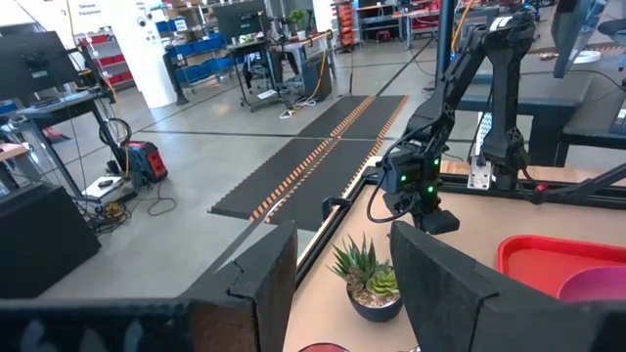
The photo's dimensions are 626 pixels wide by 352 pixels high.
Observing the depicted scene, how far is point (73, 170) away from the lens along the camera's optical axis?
357.2 cm

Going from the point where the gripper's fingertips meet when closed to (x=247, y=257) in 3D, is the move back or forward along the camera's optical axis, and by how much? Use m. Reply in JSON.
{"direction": "back", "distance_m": 0.034}

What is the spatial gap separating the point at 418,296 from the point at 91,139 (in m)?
5.121

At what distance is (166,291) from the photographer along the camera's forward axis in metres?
1.996

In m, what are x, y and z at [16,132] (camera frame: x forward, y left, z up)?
(2.941, 2.811, 0.438)

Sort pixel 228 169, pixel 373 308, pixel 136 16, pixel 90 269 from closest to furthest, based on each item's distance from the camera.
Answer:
1. pixel 373 308
2. pixel 90 269
3. pixel 228 169
4. pixel 136 16

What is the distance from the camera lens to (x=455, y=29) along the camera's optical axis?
111.5 cm

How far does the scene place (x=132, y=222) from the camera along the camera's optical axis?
278.5cm

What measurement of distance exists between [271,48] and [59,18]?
8.466 ft

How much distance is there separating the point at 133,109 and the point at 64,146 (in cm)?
236.0

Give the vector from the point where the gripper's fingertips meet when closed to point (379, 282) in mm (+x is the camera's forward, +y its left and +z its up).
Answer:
(428, -97, -156)

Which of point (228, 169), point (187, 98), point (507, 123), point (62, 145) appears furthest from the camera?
point (187, 98)

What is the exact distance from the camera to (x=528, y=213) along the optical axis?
0.732 meters

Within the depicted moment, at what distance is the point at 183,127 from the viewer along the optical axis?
4852 mm

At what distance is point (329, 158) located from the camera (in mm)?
3128

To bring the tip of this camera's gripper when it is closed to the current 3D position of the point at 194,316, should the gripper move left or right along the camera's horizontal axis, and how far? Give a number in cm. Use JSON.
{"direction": "left", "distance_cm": 2.4}

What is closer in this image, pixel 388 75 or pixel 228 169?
pixel 228 169

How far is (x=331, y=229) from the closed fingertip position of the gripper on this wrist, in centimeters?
68.4

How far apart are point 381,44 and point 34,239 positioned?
682.7 cm

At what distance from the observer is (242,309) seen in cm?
5.2

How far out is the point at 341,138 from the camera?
11.498 feet

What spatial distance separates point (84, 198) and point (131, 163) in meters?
0.524

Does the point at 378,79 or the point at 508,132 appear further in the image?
the point at 378,79

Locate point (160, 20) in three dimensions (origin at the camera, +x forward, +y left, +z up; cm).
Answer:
(563.4, 278.2, 285.9)

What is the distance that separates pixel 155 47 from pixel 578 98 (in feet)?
20.480

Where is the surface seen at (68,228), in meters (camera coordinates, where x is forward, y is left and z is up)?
(2.313, 1.823, -0.363)

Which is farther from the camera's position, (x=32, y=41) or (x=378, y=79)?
(x=378, y=79)
